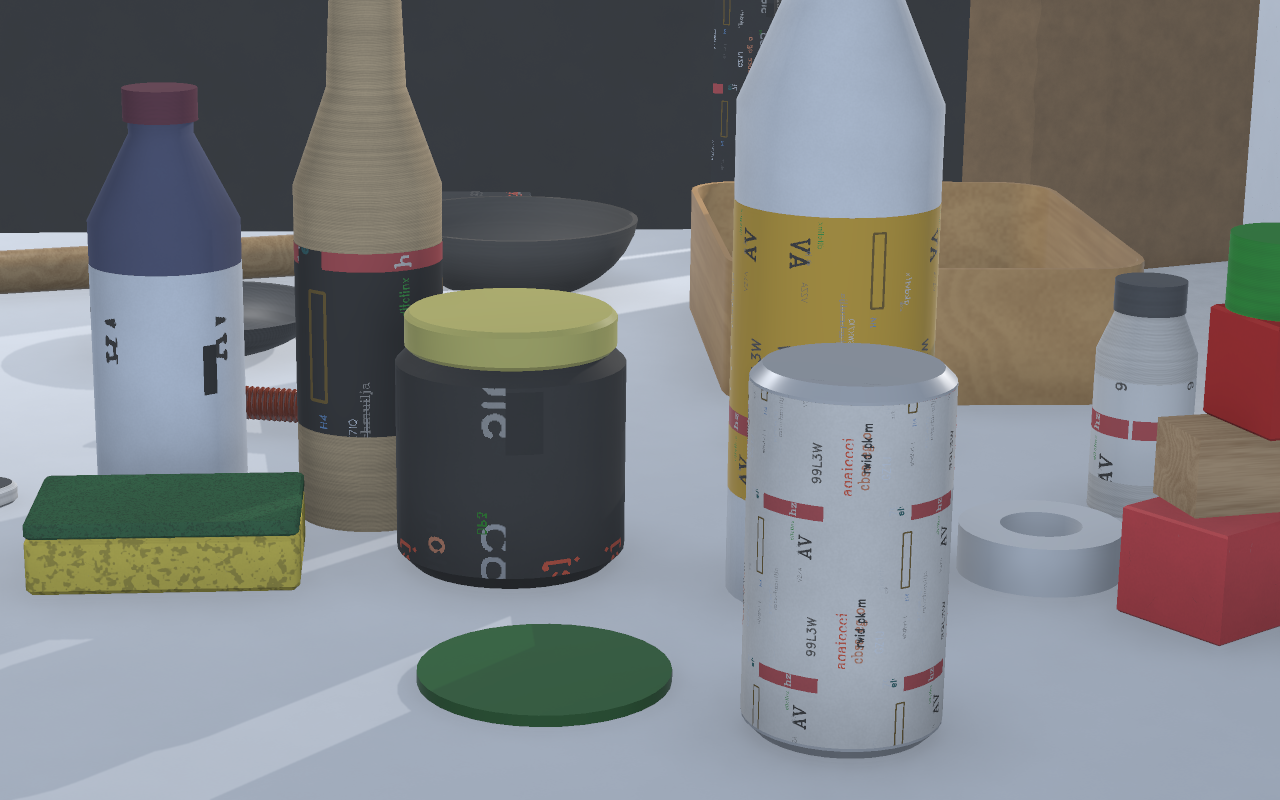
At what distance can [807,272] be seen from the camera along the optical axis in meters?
0.880

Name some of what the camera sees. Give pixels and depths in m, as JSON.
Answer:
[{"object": "can", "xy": [847, 547], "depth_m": 0.763}, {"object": "jar", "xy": [510, 437], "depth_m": 0.917}]

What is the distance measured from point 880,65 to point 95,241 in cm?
32.8

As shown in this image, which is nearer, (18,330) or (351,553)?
(351,553)

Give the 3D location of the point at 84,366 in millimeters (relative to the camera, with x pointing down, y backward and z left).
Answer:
(-17, -1264, 284)

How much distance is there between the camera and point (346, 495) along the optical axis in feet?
3.284

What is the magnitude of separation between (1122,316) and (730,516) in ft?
0.679

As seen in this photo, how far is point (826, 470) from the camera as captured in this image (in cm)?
75.8

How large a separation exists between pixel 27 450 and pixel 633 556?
307 mm

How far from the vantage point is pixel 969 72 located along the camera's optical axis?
544.8 cm

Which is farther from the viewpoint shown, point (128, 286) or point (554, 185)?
point (554, 185)

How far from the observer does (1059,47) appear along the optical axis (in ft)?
18.169

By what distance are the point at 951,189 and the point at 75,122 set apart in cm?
59.6

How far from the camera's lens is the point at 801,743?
78.3 centimetres

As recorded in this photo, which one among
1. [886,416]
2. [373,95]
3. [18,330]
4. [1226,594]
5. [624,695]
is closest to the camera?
[886,416]

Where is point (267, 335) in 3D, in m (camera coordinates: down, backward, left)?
(-0.033, -1.261, 0.190)

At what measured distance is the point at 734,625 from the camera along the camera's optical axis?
0.903 metres

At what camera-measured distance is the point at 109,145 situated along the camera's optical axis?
1.648 metres
